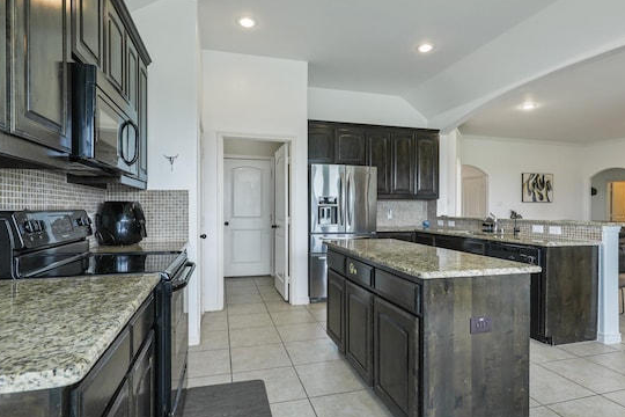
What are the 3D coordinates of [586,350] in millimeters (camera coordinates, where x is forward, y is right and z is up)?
(2888, 2321, -1199)

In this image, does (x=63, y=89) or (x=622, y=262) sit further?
(x=622, y=262)

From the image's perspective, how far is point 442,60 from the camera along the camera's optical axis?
4.35 meters

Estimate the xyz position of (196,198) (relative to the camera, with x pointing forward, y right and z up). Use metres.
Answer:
(3.16, -1.03, 0.09)

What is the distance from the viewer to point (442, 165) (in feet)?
18.5

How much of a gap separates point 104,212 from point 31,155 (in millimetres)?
1574

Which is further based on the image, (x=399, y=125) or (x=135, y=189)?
(x=399, y=125)

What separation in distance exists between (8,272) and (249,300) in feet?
10.9

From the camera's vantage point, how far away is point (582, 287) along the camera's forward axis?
305 cm

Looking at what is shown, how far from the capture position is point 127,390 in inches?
41.4

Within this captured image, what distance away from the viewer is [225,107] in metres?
4.17

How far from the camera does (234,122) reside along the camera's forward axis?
419 cm

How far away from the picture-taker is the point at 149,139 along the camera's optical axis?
10.1ft

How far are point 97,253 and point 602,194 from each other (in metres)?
12.0

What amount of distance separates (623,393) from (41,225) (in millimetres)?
3479

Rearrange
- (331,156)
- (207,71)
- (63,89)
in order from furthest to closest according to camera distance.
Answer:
(331,156) → (207,71) → (63,89)

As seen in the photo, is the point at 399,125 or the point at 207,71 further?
the point at 399,125

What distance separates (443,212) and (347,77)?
2.65 meters

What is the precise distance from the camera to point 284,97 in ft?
14.3

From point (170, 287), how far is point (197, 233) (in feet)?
5.49

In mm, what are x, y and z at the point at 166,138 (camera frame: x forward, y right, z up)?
(3109, -1273, 612)

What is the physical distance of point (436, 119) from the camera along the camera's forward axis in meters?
5.52

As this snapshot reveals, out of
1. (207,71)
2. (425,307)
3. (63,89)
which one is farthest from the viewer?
(207,71)
